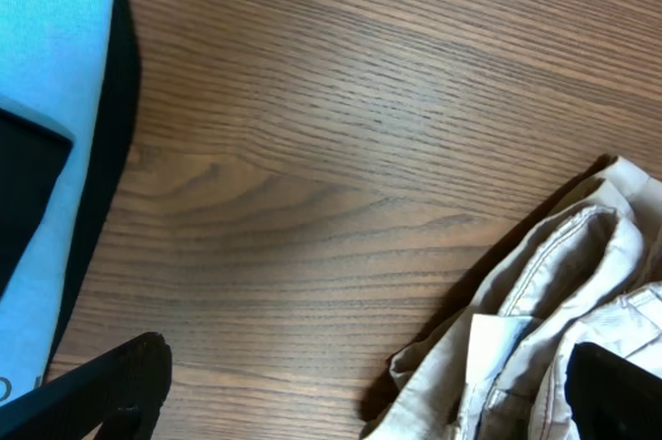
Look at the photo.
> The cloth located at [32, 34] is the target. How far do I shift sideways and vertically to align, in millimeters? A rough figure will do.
141 to the left, 62 up
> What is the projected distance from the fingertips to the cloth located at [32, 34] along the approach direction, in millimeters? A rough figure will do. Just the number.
117
